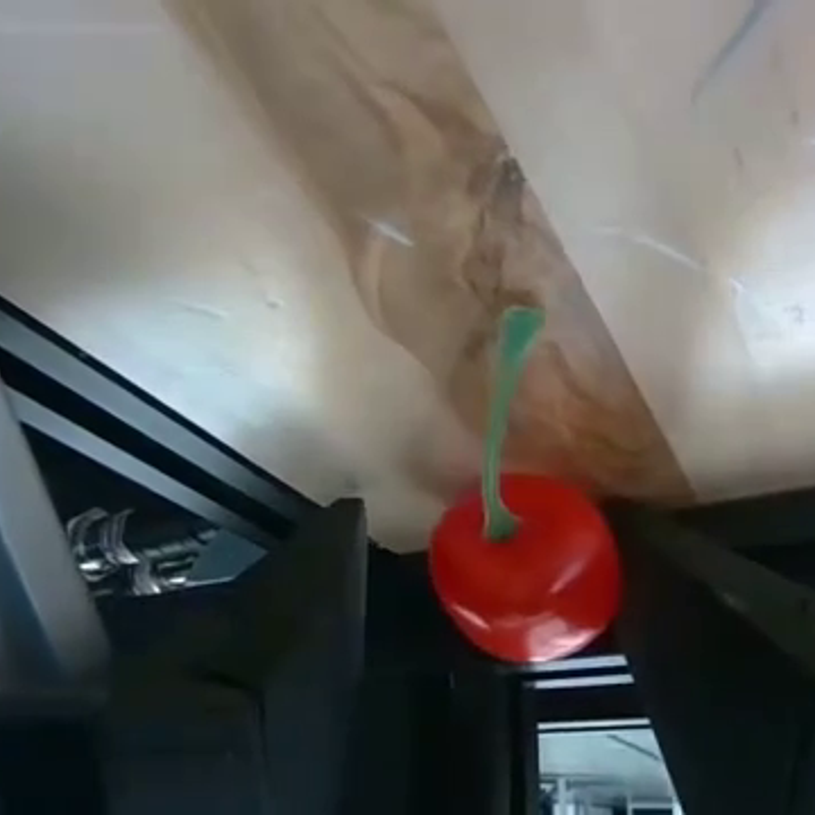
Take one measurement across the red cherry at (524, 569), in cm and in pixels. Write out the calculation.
Real size ≈ 2.4 cm
Edge pixels: (444, 612), (608, 525)
Size in pixels = √((608 − 444)² + (612 − 525)²) = 186 px
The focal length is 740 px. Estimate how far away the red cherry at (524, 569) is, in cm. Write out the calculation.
Depth = focal length × real size ÷ size in pixels = 740 × 2.4 ÷ 186 = 9.5 cm
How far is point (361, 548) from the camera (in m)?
0.093
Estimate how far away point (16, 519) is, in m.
0.072
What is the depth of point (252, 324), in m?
0.078
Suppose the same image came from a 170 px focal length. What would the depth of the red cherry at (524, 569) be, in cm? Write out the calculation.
Depth = focal length × real size ÷ size in pixels = 170 × 2.4 ÷ 186 = 2.2 cm
